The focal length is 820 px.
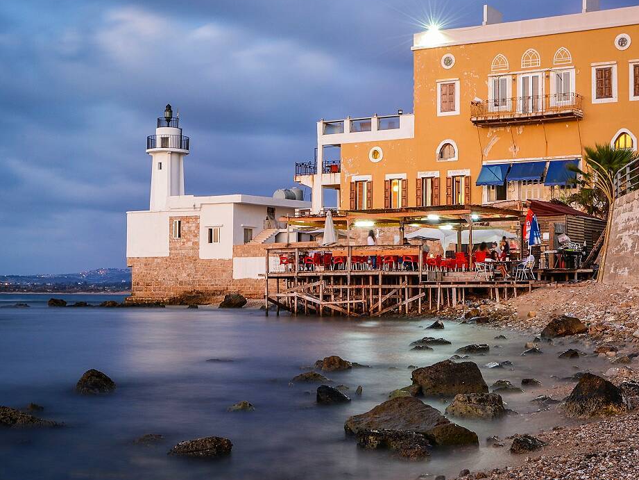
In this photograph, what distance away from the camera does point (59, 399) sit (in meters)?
14.1

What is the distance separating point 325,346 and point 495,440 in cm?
1172

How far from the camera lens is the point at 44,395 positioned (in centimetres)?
1462

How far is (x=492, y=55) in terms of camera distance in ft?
123

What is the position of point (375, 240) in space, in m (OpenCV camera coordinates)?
(2.50, 0.03, 36.91)

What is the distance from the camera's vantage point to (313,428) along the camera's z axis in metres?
10.8

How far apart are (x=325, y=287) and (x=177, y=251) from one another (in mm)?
17294

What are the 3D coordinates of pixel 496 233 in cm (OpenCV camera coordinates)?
(650, -25, 3003)

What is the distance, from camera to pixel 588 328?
17245mm

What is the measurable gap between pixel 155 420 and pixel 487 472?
594 cm

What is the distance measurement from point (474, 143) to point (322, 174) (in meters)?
8.46

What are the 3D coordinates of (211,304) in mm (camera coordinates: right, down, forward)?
(-5713, 3428, 43637)

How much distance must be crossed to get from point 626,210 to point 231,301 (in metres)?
23.6

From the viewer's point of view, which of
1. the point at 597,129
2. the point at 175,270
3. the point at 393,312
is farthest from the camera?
the point at 175,270

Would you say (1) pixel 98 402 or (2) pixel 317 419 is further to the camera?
(1) pixel 98 402

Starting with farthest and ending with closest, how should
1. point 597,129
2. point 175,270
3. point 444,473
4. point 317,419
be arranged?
point 175,270, point 597,129, point 317,419, point 444,473

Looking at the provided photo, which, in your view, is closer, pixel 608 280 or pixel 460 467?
pixel 460 467

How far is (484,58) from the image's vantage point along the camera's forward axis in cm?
3769

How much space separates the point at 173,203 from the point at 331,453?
1495 inches

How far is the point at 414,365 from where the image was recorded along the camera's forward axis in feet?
51.8

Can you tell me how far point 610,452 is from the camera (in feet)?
23.9

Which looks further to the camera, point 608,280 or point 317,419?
point 608,280

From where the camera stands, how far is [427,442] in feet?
29.0
